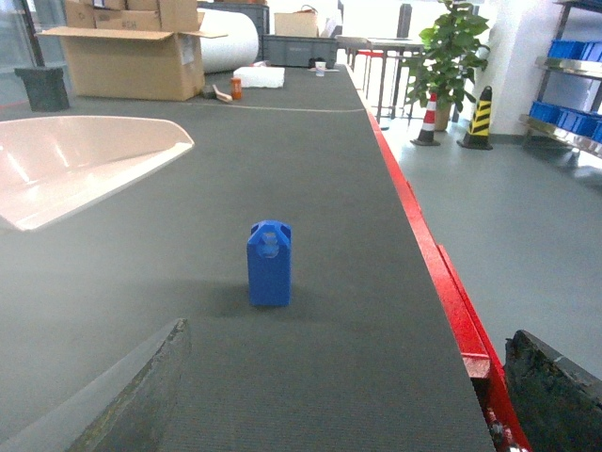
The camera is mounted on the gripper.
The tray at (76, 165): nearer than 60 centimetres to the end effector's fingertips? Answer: yes
